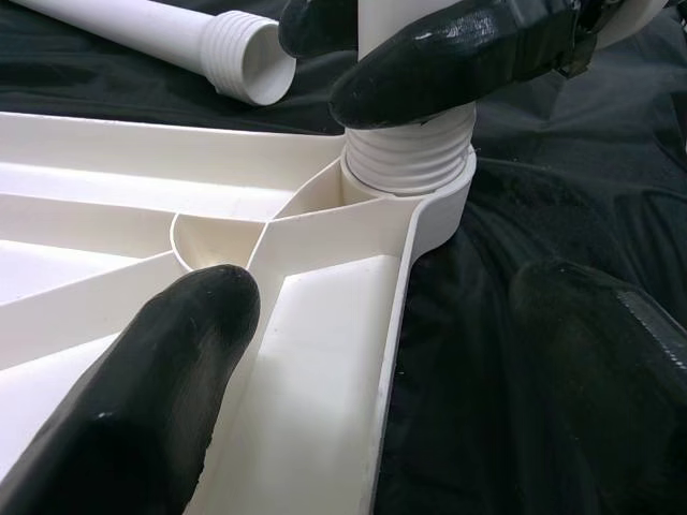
[request] When you look at this photo, can you tell me which of the two, pixel 301,46 or pixel 446,350, is positioned farther away from the camera that took it?
[reply] That would be pixel 301,46.
[request] How far back from the lens is pixel 515,402?
[reply] Around 13.1 centimeters.
[request] Which is nearer to the camera, would you say: pixel 604,473 or pixel 669,105?
[reply] Pixel 604,473 is in front.
